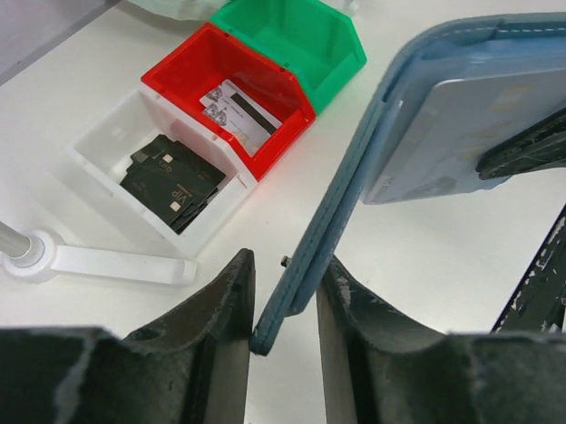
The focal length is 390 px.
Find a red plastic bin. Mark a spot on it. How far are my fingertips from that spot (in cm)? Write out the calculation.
Where the fingertips would meet: at (285, 256), depth ~ 14.9 cm
Red plastic bin: at (212, 59), depth ~ 53.2 cm
Forward = object depth - fingertip depth = 53.2 - 14.9 = 38.3 cm
Right of the fingertips ~ -10.3 cm
Down from the fingertips ~ -22.0 cm
Straight-line distance = sqrt(forward**2 + right**2 + down**2) = sqrt(38.3**2 + (-10.3)**2 + (-22.0)**2) = 45.4 cm
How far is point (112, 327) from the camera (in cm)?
42.9
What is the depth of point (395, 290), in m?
0.457
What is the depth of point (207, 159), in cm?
49.0
